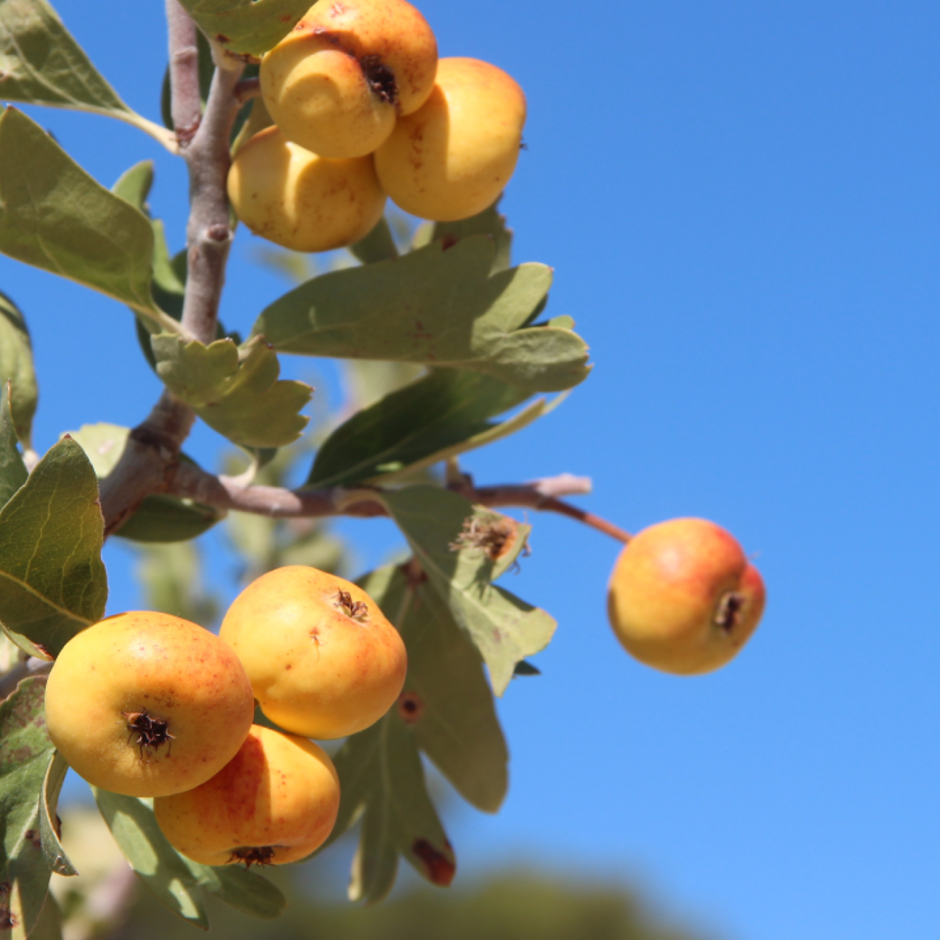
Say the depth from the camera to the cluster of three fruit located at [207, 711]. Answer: Somewhere near 0.151 m.
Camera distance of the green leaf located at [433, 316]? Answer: Its depth is about 0.197 m.
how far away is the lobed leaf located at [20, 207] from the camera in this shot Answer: I'd say 0.181 m.
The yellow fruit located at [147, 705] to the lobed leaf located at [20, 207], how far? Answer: It's about 0.062 m.
